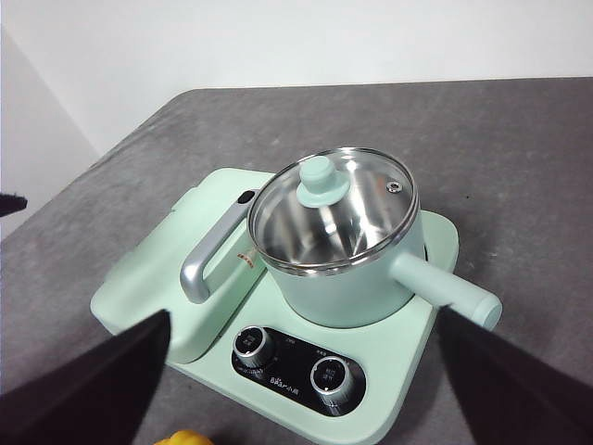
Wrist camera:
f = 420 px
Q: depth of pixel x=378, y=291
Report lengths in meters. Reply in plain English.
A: Along the camera's viewing axis, pixel x=378, y=291 is 0.352 m out.
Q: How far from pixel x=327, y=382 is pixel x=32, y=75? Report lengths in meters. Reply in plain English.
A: Straight-line distance, pixel x=32, y=75 to pixel x=327, y=382: 1.343 m.
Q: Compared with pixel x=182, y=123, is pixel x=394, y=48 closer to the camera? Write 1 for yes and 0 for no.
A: 1
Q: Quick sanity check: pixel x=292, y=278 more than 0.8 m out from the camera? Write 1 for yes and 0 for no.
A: 0
